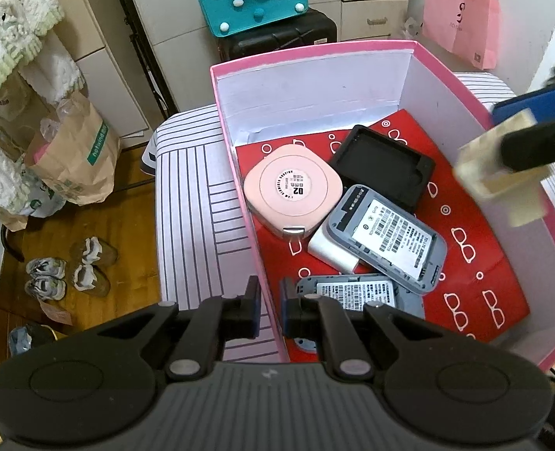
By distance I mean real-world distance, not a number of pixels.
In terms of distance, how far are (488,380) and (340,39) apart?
126.9 centimetres

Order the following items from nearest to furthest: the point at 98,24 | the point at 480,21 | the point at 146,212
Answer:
the point at 480,21 < the point at 98,24 < the point at 146,212

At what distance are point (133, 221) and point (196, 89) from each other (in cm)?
58.0

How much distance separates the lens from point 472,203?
0.228 meters

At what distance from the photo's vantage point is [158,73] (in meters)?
0.891

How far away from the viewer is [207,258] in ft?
0.835

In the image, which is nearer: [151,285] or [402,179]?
[402,179]

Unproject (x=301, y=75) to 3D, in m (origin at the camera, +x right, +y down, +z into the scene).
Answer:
(0.023, -0.138, 0.242)

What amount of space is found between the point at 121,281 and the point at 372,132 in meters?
1.022

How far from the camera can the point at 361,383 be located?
0.184 feet

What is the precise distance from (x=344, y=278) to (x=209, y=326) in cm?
15.8

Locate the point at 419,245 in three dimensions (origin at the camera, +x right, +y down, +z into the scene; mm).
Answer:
(113, 16, 212)

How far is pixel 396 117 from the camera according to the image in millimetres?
292

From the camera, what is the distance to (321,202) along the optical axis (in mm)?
233

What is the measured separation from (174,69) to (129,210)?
599 mm

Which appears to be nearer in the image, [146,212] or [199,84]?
[199,84]

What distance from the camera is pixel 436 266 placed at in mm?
201

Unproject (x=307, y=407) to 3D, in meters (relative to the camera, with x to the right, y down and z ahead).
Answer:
(0.006, 0.036, 0.049)

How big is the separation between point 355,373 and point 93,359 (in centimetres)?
6.3

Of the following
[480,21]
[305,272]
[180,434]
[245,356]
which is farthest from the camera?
[480,21]

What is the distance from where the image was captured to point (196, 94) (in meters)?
1.005

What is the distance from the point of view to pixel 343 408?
49 mm

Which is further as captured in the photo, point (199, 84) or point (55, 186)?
point (199, 84)
